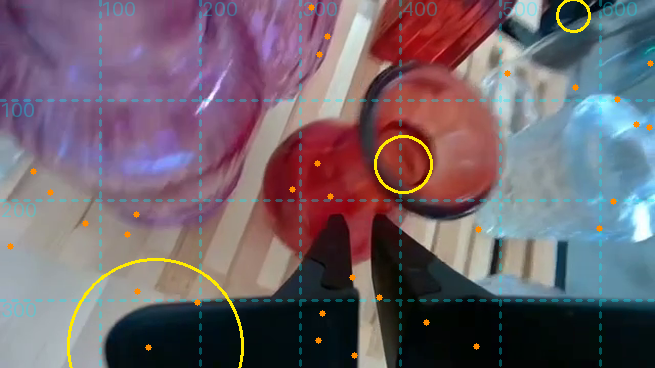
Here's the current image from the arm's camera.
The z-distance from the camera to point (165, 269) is 147 mm.
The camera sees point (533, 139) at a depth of 174 mm.
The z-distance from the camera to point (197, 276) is 152 mm.
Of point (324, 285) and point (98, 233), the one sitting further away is point (98, 233).
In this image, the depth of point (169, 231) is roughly 151 mm.
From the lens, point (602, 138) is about 150 mm away.
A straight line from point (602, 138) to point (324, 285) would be 160 mm long.
